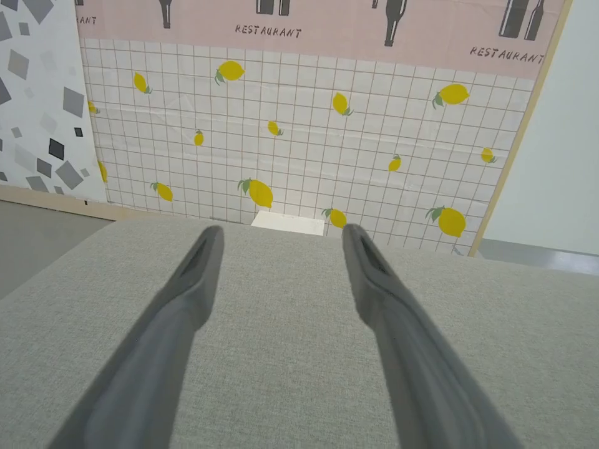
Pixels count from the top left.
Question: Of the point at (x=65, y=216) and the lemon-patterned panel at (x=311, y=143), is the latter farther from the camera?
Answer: nope

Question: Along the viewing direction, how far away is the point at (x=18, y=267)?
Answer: 81.7 cm.

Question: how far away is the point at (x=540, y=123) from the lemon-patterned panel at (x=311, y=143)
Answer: My estimate is 70.4 cm.

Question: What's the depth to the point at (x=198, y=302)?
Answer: The depth is 8.0 cm.

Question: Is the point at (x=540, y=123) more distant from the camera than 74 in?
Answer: nope

